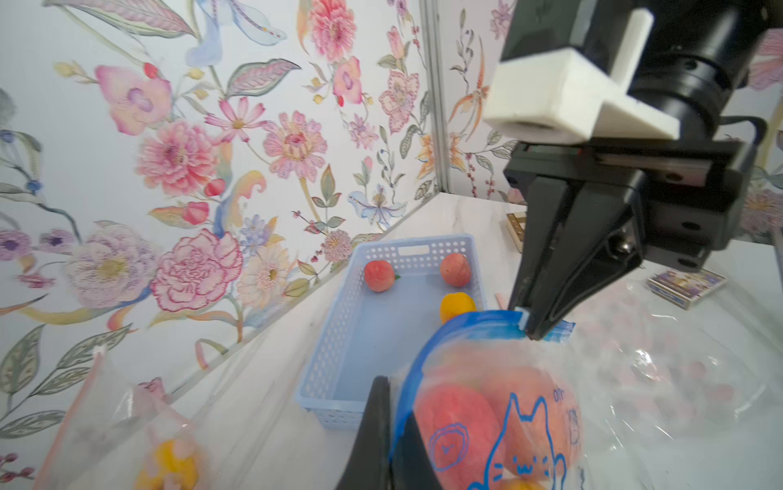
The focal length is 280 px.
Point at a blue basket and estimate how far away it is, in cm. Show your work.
Pixel: (379, 327)
Edge pixels: (295, 395), (468, 234)
Size in the image = √((468 - 295)² + (395 - 234)²) = 236 px
True size ≈ 39.5 cm
Depth = focal length × true size / size in the image = 280 × 39.5 / 236 = 46.9 cm
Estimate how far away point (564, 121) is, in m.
0.084
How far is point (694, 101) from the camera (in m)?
0.126
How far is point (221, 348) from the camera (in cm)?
55.2
